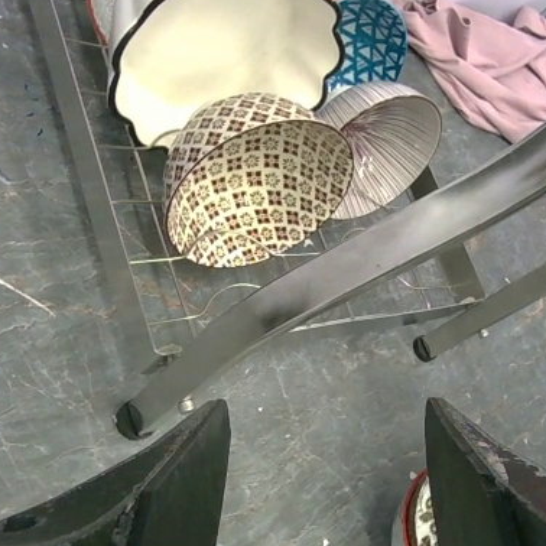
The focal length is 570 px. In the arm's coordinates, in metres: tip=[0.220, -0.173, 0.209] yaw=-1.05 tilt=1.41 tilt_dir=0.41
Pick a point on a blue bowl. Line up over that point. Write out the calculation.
Blue bowl: pixel (371, 28)
Spot straight below the gripper: (109, 527)
Offset right in the picture ≈ 0.089 m
Offset up in the picture ≈ 0.341 m
Picture right, in the arm's axes = (cos(yaw), sin(yaw)) = (cos(-1.05), sin(-1.05)) = (0.498, -0.867)
Picture up, in the arm's axes = (-sin(yaw), cos(yaw)) = (0.867, 0.498)
Move = offset right * picture right + offset up * picture up = 0.089 * (0.498, -0.867) + 0.341 * (0.867, 0.498) = (0.340, 0.093) m
New position = tip + move = (0.220, -0.173) + (0.340, 0.093) = (0.560, -0.080) m
Length of the move = sqrt(0.340^2 + 0.093^2) = 0.352 m
Lined up before moving (within 0.02 m)? 0.352 >= 0.02, so no
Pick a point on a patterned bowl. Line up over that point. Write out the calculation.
Patterned bowl: pixel (259, 172)
Spot straight below the gripper: (109, 527)
Offset right in the picture ≈ 0.036 m
Offset up in the picture ≈ 0.213 m
Picture right, in the arm's axes = (cos(yaw), sin(yaw)) = (cos(-1.05), sin(-1.05)) = (0.498, -0.867)
Picture up, in the arm's axes = (-sin(yaw), cos(yaw)) = (0.867, 0.498)
Move = offset right * picture right + offset up * picture up = 0.036 * (0.498, -0.867) + 0.213 * (0.867, 0.498) = (0.203, 0.075) m
New position = tip + move = (0.220, -0.173) + (0.203, 0.075) = (0.423, -0.098) m
Length of the move = sqrt(0.203^2 + 0.075^2) = 0.216 m
Lined up before moving (within 0.02 m)? 0.216 >= 0.02, so no
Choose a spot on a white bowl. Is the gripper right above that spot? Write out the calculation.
White bowl: pixel (188, 51)
Spot straight below the gripper: (109, 527)
Offset right in the picture ≈ -0.029 m (measured in the arm's xy plane; from this camera angle, the point appears right of the landing spot)
Offset up in the picture ≈ 0.251 m
Picture right, in the arm's axes = (cos(yaw), sin(yaw)) = (cos(-1.05), sin(-1.05)) = (0.498, -0.867)
Picture up, in the arm's axes = (-sin(yaw), cos(yaw)) = (0.867, 0.498)
Move = offset right * picture right + offset up * picture up = -0.029 * (0.498, -0.867) + 0.251 * (0.867, 0.498) = (0.203, 0.150) m
New position = tip + move = (0.220, -0.173) + (0.203, 0.150) = (0.423, -0.023) m
Length of the move = sqrt(0.203^2 + 0.150^2) = 0.252 m
Lined up (within 0.02 m)? 0.252 >= 0.02, so no
